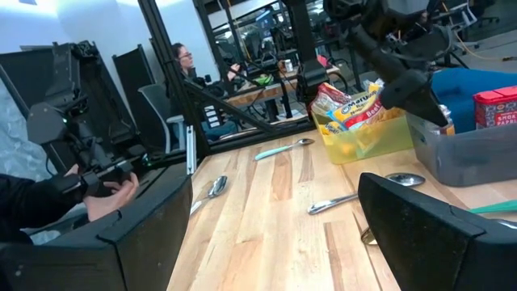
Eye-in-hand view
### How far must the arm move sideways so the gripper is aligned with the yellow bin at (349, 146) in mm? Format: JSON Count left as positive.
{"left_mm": -163}

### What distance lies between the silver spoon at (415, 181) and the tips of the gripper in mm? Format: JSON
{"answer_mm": 363}

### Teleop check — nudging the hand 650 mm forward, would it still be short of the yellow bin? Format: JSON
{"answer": false}

